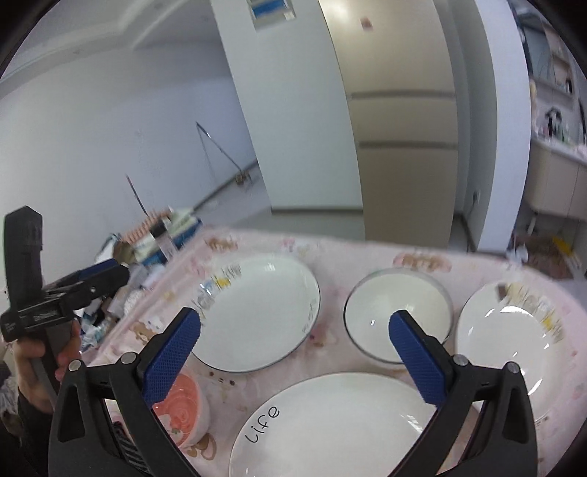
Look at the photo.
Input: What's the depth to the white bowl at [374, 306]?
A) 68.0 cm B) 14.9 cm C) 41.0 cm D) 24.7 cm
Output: D) 24.7 cm
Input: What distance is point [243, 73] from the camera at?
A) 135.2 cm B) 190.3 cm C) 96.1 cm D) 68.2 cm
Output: A) 135.2 cm
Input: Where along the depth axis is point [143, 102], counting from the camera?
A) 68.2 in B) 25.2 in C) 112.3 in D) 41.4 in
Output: A) 68.2 in
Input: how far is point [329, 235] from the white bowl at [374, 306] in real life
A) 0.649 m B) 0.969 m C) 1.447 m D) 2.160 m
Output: C) 1.447 m
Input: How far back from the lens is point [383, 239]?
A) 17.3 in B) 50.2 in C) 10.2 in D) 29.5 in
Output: B) 50.2 in
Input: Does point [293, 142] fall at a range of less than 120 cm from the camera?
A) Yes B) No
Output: B) No
